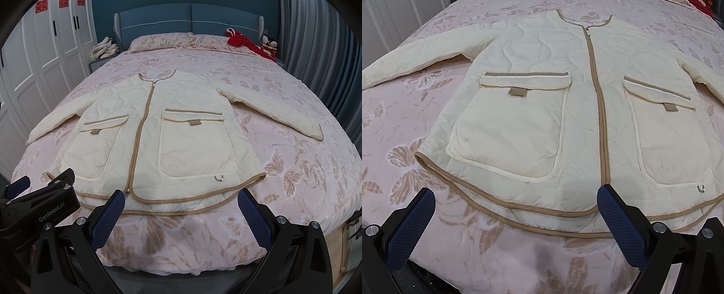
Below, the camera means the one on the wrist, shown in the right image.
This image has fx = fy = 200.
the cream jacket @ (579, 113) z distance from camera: 291 millimeters
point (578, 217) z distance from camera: 213 millimeters
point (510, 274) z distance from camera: 191 millimeters
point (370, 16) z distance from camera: 629 millimeters
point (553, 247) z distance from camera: 208 millimeters
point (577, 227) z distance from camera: 213 millimeters
